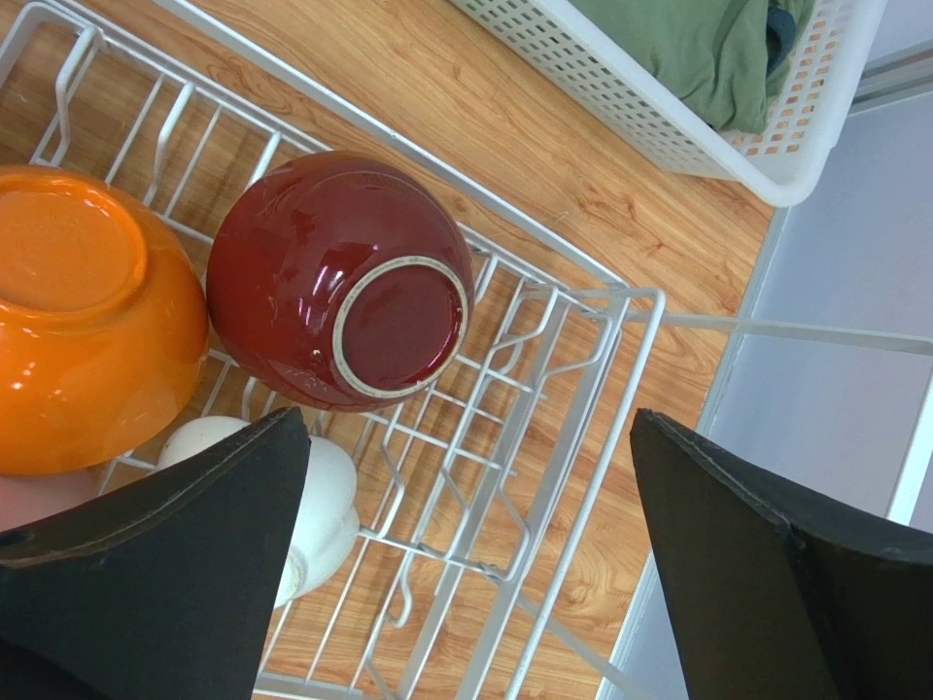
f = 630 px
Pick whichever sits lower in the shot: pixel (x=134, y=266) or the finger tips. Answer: the finger tips
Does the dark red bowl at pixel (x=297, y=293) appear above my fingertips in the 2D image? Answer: yes
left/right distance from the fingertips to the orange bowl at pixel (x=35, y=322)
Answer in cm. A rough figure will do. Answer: left by 13 centimetres
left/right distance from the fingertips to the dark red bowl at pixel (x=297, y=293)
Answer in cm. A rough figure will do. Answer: left by 6 centimetres
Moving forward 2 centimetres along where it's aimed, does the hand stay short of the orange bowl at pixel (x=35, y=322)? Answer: yes
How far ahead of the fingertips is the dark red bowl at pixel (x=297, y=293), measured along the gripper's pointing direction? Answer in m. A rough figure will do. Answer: 0.08 metres
